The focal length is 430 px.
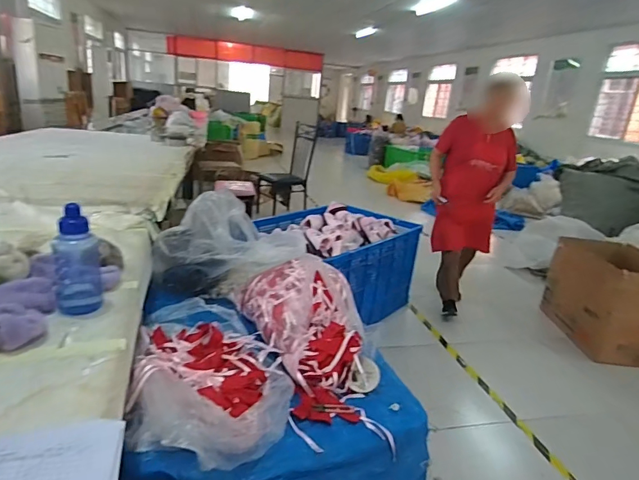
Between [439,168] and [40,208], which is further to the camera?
[439,168]

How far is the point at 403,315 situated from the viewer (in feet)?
8.429

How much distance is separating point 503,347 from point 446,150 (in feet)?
3.850

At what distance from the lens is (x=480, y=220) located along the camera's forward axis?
248.4cm

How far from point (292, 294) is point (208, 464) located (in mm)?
528

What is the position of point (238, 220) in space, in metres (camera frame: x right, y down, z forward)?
(-0.285, -0.068, 1.501)

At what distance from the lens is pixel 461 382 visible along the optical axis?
2.050 meters

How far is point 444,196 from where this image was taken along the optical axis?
248.4 cm

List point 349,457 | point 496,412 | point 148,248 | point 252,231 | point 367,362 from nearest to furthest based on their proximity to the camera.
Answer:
point 349,457, point 367,362, point 148,248, point 252,231, point 496,412

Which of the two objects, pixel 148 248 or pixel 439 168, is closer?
pixel 148 248

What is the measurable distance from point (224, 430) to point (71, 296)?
0.443 meters

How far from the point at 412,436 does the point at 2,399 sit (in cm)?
78.4

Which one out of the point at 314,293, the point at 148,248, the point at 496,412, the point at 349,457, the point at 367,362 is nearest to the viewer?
the point at 349,457

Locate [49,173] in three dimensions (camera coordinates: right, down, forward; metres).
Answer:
(-1.245, -0.305, 1.979)

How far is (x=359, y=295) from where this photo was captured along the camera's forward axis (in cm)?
214.1

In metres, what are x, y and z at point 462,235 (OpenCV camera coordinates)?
(0.846, -0.028, 2.532)

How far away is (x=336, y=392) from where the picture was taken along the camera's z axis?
1014mm

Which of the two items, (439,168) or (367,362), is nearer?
(367,362)

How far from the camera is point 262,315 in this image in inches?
46.85

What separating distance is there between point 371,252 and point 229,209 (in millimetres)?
947

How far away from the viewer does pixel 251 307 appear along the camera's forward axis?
4.116 feet

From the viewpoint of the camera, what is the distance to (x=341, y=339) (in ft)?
3.622

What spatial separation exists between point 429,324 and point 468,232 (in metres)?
0.585
